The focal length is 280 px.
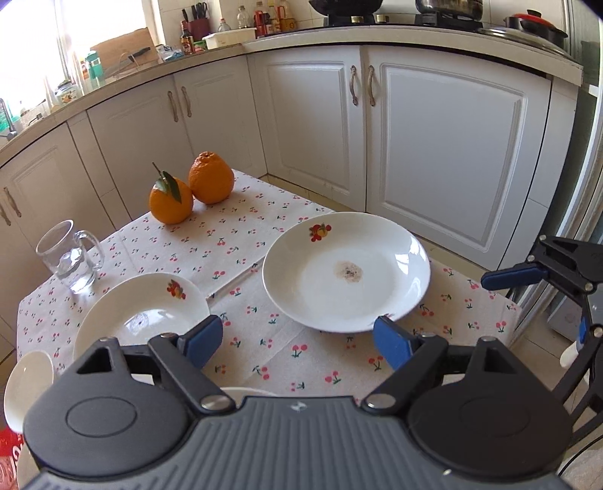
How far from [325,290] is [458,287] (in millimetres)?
157

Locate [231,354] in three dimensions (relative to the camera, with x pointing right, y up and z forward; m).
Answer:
(-0.066, -0.101, 0.262)

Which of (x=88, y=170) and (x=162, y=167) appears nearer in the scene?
(x=88, y=170)

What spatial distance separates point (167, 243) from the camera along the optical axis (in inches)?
16.29

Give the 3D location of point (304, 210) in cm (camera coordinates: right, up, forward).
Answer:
(0.9, 6.6, 43.4)

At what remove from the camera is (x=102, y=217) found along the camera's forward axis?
94.9cm

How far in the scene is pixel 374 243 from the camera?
1.119 feet

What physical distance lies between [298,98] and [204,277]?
95.4cm

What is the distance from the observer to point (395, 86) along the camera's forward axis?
0.715m

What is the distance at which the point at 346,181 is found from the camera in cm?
111.3

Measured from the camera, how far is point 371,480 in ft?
0.123

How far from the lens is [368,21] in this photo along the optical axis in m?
0.718

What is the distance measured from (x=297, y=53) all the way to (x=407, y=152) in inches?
22.13

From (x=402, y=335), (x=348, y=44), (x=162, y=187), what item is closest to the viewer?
(x=402, y=335)

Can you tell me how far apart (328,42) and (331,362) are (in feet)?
3.005

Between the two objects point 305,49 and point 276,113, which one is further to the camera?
point 276,113

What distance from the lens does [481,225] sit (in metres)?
0.771

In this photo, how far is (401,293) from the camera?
28.1cm

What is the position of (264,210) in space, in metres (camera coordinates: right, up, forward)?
(-0.055, 0.068, 0.446)

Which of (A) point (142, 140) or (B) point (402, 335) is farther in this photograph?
(A) point (142, 140)

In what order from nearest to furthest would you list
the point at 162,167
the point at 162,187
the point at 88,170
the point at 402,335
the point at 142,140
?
1. the point at 402,335
2. the point at 162,187
3. the point at 88,170
4. the point at 142,140
5. the point at 162,167

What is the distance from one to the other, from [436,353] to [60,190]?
120.5 cm
